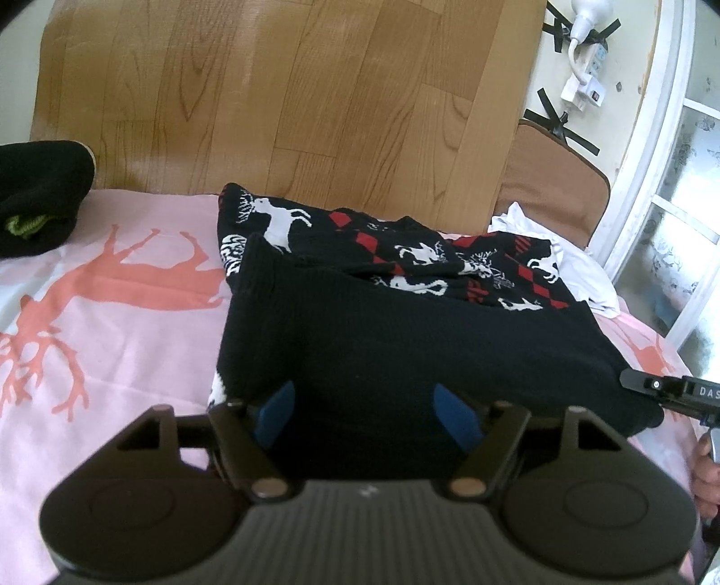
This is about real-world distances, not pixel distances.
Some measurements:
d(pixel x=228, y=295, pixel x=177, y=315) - 42 mm
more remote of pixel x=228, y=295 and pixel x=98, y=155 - pixel x=98, y=155
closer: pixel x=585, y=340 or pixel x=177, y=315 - pixel x=177, y=315
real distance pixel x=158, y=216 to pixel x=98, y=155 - 193 mm
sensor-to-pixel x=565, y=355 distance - 241 mm
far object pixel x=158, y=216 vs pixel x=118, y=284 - pixel x=158, y=216
